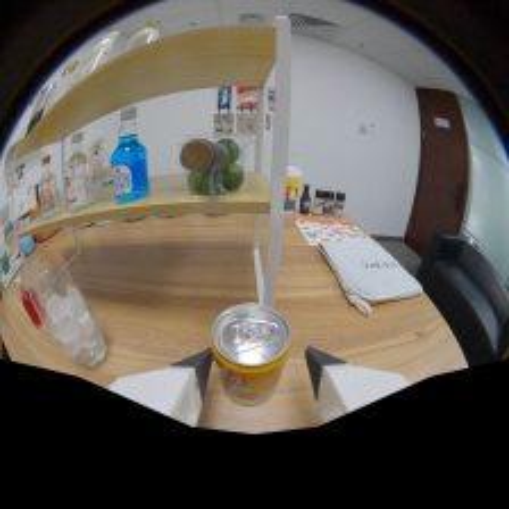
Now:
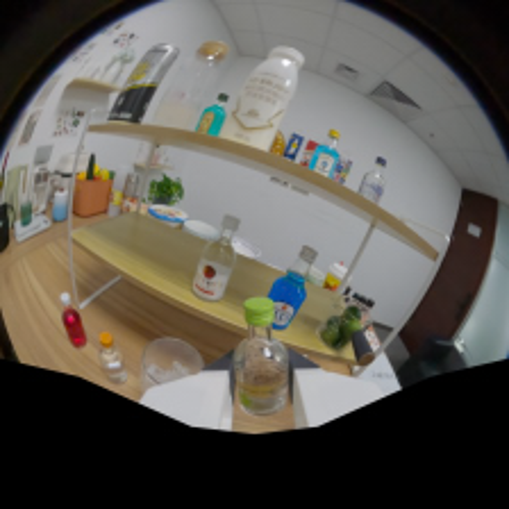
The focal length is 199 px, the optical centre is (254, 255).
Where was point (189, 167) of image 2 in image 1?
hidden
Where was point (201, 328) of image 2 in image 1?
[133, 270]
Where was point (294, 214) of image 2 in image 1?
[250, 157]
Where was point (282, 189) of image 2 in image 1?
hidden
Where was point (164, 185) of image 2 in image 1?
hidden
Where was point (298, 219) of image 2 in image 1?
hidden
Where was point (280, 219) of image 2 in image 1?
hidden
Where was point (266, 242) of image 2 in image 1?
hidden
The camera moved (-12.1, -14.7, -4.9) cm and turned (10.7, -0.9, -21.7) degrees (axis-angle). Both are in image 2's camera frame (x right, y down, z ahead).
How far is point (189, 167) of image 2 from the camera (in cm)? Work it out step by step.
Match in image 1: hidden, so can't triangulate
Estimated depth ≈ 187.1 cm
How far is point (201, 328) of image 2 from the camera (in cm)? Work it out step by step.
Match in image 1: (133, 270)
Lens distortion: too large to triangulate
Estimated depth ≈ 37.9 cm
